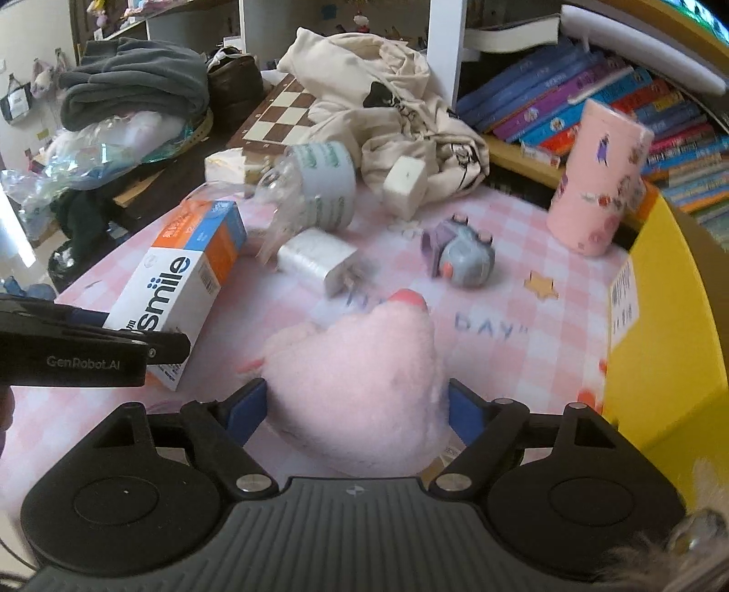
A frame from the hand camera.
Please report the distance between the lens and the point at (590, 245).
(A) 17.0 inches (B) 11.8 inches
B
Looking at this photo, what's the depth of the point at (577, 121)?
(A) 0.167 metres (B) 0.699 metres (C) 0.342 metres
C
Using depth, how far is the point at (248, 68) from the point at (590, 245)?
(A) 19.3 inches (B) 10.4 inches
A
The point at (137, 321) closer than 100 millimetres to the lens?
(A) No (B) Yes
A
